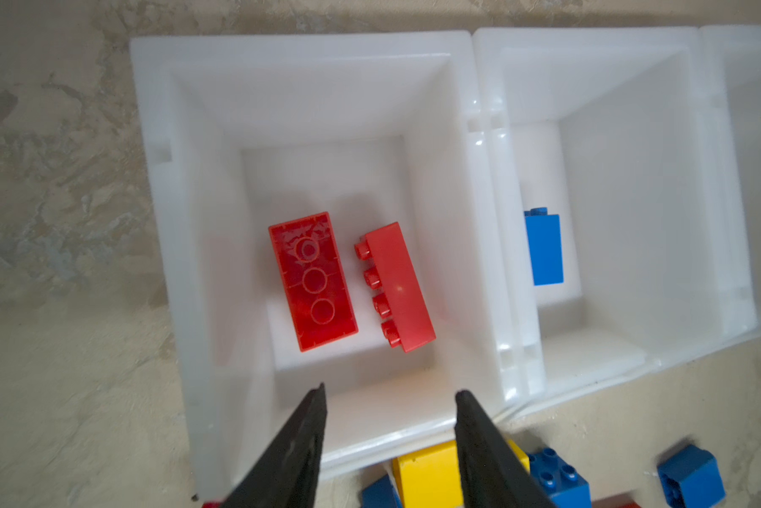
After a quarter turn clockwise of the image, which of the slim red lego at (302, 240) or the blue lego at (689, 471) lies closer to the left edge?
the blue lego
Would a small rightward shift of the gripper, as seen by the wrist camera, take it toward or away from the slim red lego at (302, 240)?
away from
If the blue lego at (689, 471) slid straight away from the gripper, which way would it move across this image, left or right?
right
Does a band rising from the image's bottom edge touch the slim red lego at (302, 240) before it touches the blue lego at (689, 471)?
no
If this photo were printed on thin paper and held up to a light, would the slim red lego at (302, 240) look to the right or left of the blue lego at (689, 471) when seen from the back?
right
